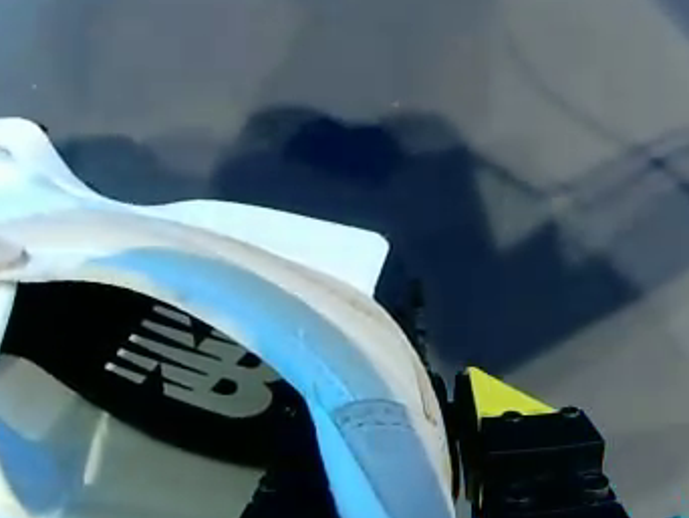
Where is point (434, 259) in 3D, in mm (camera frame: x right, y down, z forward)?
(55, 0, 259)

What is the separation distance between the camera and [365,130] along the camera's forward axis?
0.808ft

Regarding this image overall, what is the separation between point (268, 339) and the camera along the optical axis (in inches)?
3.23

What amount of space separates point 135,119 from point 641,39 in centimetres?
37.0

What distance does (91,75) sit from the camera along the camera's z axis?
0.782 ft

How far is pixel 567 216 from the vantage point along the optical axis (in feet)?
0.84

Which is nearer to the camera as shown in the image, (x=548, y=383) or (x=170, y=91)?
(x=170, y=91)

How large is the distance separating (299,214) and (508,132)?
14.1 cm

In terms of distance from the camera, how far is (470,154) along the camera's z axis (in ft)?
0.82

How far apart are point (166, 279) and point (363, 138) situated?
183 mm

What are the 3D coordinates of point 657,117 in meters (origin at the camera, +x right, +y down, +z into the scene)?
(0.232, -0.103, 0.244)

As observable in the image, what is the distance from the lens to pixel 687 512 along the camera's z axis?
1.044 feet

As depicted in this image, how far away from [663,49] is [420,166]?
0.23 meters

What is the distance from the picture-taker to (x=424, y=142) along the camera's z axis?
248 mm

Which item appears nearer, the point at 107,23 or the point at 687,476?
the point at 107,23

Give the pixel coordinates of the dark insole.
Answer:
[180,367]

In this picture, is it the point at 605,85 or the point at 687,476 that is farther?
the point at 687,476

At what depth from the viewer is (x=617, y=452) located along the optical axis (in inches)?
11.48
